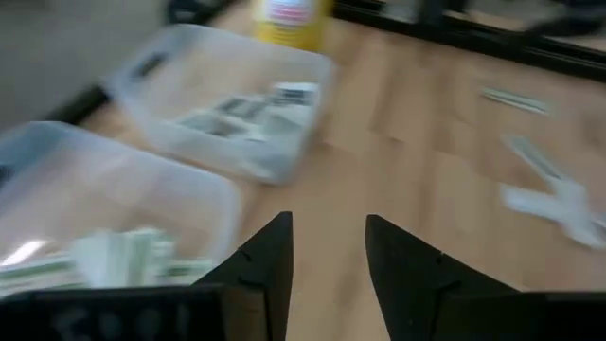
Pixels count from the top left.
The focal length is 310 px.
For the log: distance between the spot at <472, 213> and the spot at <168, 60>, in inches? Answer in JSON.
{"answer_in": 15.2}
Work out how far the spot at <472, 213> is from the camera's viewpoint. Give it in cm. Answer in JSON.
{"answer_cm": 32.1}
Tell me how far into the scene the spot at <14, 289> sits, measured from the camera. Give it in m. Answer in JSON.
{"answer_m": 0.229}
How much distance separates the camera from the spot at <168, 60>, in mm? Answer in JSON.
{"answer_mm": 365}
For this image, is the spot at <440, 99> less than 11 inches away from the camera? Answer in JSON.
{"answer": false}
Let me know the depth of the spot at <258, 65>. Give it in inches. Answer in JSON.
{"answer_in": 17.8}
